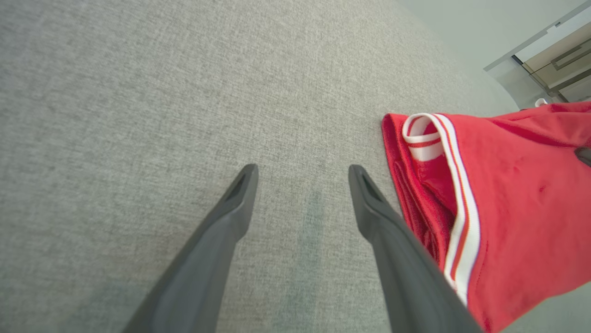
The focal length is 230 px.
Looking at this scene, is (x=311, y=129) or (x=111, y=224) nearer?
(x=111, y=224)

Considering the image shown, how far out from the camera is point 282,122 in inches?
4.76

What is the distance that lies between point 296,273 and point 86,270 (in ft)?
0.267

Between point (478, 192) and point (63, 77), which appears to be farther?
point (478, 192)

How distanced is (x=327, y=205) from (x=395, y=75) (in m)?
0.135

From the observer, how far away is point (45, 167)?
0.242 feet

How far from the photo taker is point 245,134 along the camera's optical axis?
11.0 centimetres

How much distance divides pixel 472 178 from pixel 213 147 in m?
0.159

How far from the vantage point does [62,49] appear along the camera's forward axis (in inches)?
3.31

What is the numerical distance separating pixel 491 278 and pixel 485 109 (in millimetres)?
224

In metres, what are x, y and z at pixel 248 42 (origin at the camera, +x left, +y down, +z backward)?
(0.027, -0.067, -0.127)

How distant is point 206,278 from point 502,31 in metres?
0.917

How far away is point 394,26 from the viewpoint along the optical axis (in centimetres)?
23.3

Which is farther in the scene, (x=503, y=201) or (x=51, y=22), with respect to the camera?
(x=503, y=201)

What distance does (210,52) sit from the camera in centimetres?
11.4

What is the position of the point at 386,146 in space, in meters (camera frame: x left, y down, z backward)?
(-0.062, -0.009, -0.152)

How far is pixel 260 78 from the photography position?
0.402 ft

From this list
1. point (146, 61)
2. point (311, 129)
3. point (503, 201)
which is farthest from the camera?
point (503, 201)

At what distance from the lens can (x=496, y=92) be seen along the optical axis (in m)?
0.344

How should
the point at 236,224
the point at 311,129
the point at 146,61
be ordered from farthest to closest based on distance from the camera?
the point at 311,129 → the point at 146,61 → the point at 236,224

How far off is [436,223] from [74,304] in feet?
0.581

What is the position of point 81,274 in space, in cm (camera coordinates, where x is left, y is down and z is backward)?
(7.4, 4.0, -7.3)

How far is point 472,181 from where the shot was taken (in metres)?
0.142
